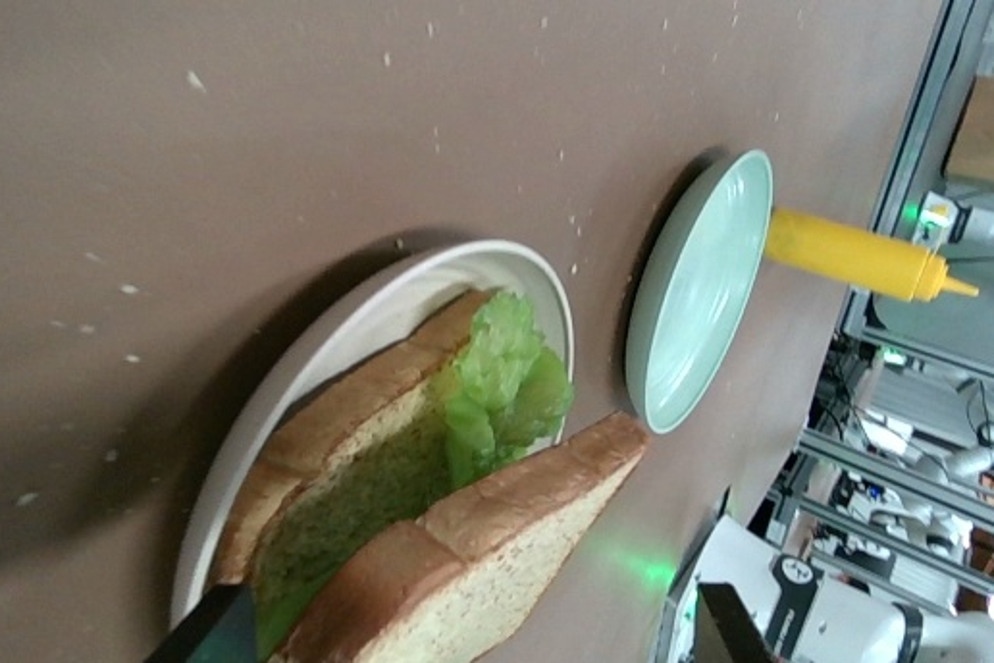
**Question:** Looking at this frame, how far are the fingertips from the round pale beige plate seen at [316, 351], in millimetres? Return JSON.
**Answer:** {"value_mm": 82}

